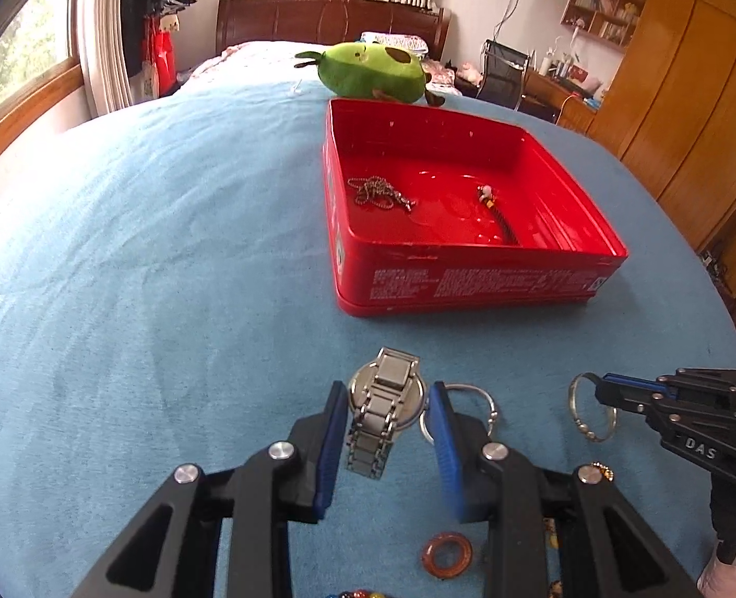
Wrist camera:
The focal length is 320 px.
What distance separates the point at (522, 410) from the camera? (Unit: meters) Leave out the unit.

0.192

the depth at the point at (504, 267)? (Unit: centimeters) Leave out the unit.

19.8

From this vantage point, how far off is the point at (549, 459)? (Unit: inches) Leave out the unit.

6.7

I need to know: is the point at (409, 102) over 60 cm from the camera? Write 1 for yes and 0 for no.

0

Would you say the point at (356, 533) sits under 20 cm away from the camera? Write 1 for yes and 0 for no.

1

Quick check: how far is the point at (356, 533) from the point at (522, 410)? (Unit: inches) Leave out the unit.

5.3

